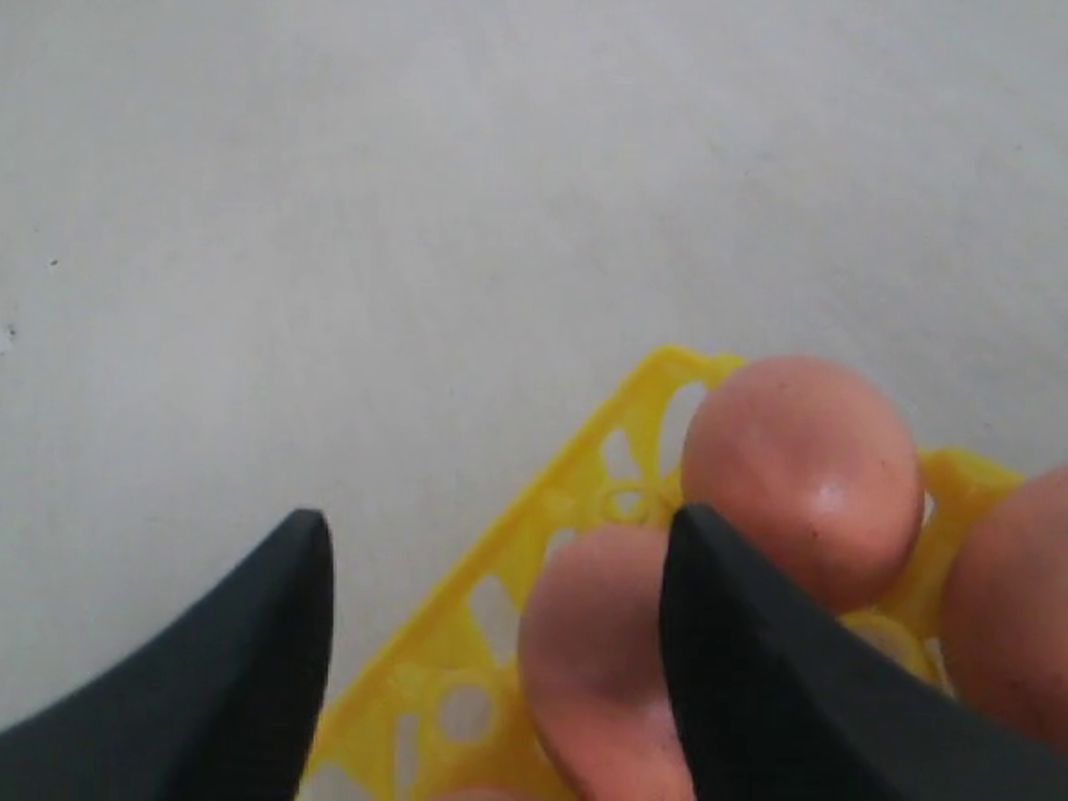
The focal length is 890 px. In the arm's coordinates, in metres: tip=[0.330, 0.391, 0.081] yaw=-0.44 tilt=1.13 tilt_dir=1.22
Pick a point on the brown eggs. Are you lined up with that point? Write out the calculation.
Brown eggs: at (597, 660)
Spot straight below the gripper: (517, 679)
Error right in the picture ≈ 0.012 m
Error up in the picture ≈ 0.000 m
Picture right, in the arm's axes = (cos(yaw), sin(yaw)) = (cos(-0.44), sin(-0.44)) = (0.905, -0.426)
Picture up, in the arm's axes = (-sin(yaw), cos(yaw)) = (0.426, 0.905)
Move = error right * picture right + error up * picture up = 0.012 * (0.905, -0.426) + 0.000 * (0.426, 0.905) = (0.011, -0.005) m
New position = tip + move = (0.330, 0.391) + (0.011, -0.005) = (0.341, 0.386) m
Distance to move = sqrt(0.011^2 + (-0.005)^2) = 0.012 m
Lined up (within 0.02 m)? 0.012 < 0.02, so yes
